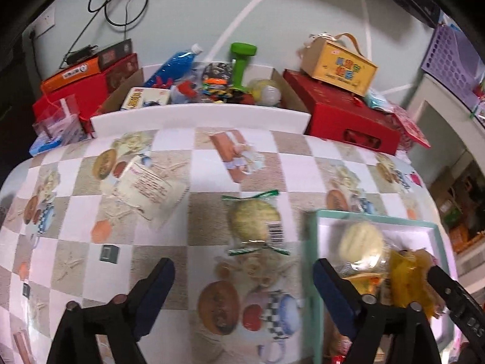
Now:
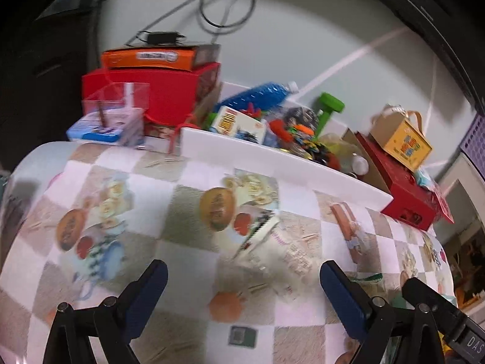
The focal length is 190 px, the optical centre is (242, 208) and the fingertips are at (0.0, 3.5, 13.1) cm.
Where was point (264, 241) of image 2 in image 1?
[125, 176]
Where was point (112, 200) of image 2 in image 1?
[50, 182]
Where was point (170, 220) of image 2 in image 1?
[77, 182]
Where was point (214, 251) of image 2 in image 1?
[99, 194]
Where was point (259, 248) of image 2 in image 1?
[120, 183]
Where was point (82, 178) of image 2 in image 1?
[36, 176]
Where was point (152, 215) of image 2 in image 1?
[68, 183]
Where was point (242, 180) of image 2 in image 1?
[125, 139]
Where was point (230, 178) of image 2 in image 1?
[117, 140]
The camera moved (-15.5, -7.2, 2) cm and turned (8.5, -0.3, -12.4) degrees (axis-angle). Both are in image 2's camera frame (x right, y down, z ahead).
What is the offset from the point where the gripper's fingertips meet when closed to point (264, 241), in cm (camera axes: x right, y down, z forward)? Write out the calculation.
Same point in image 1: (125, 176)
Lens distortion: too large to triangulate
Estimated depth ≈ 18.2 cm
Right of the camera = (x − centre x) × depth / focal length = (264 − 242) × 18.2 / 190 = 2.1 cm
Down from the camera = (y − centre y) × depth / focal length = (241 − 208) × 18.2 / 190 = 3.2 cm
From the fingertips = (right, down, depth) − fingertips = (2.1, 3.2, 18.2) − (0.0, 3.5, 13.1) = (2.1, -0.3, 5.1) cm
Between the fingers? no
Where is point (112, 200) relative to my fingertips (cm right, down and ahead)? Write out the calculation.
Same point in image 1: (50, 182)
Lens distortion: too large to triangulate
Estimated depth ≈ 17.5 cm
Right of the camera ≈ -14.5 cm
Down from the camera ≈ -0.9 cm
From the fingertips = (right, down, depth) − fingertips = (-14.5, -0.9, 17.5) − (0.0, 3.5, 13.1) = (-14.5, -4.4, 4.4) cm
Between the fingers? no
